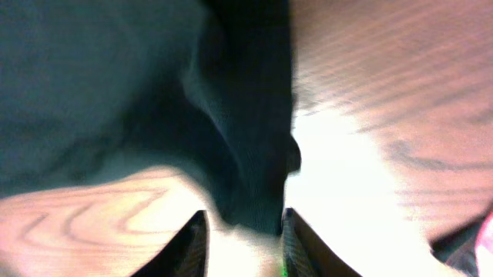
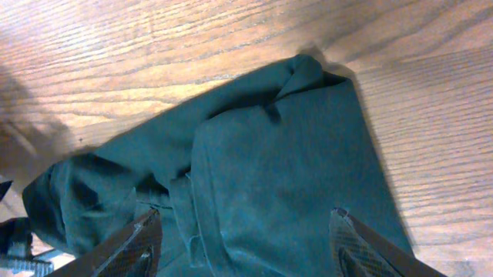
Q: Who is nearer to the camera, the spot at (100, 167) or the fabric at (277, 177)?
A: the fabric at (277, 177)
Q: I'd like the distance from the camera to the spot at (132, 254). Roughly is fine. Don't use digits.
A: six centimetres
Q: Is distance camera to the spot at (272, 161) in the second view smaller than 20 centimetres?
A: no
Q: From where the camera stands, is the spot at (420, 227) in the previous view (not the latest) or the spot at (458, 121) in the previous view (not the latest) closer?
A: the spot at (458, 121) in the previous view (not the latest)
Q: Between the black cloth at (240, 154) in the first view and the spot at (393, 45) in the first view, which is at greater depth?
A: the black cloth at (240, 154) in the first view
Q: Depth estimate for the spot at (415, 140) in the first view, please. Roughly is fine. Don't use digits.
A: eighteen centimetres
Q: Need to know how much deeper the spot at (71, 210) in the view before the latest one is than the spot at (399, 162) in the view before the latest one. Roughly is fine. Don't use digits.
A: eleven centimetres
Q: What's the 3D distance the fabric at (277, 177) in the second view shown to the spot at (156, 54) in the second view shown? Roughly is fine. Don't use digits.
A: nineteen centimetres
